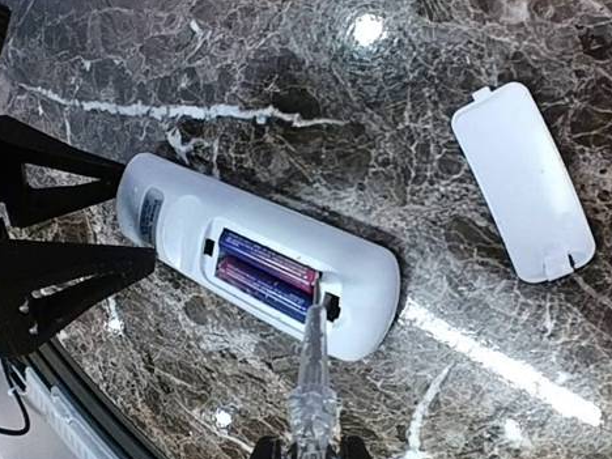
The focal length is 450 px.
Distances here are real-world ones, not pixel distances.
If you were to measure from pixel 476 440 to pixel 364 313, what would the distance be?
70 millimetres

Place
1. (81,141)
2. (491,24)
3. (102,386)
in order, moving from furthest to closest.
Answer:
(102,386), (81,141), (491,24)

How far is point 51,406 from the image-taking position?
353mm

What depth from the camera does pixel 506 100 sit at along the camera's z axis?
0.12m

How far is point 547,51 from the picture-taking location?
117mm

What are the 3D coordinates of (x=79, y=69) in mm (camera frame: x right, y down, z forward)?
(-140, -98, 241)

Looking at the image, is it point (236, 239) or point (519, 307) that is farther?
point (236, 239)

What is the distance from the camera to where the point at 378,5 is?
14.3 cm

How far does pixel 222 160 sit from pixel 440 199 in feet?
0.31

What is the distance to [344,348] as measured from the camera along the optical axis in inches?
6.16

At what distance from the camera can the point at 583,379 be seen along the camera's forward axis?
0.419 feet

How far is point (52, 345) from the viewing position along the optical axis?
328 millimetres

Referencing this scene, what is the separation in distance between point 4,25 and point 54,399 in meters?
0.35

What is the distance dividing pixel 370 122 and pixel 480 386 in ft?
0.34

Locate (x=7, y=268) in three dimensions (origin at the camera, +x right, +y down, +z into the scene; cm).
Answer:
(-11.0, 1.5, 14.0)

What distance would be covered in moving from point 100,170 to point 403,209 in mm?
147

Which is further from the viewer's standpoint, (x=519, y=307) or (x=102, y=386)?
(x=102, y=386)

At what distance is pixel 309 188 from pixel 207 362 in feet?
0.37

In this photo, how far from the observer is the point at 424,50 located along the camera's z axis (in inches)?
5.43

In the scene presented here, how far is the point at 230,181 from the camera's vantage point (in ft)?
0.63

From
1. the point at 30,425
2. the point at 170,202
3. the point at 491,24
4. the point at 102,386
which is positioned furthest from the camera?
the point at 30,425

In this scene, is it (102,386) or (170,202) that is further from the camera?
(102,386)

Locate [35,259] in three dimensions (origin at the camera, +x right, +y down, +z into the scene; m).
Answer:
(-0.103, 0.012, 0.150)
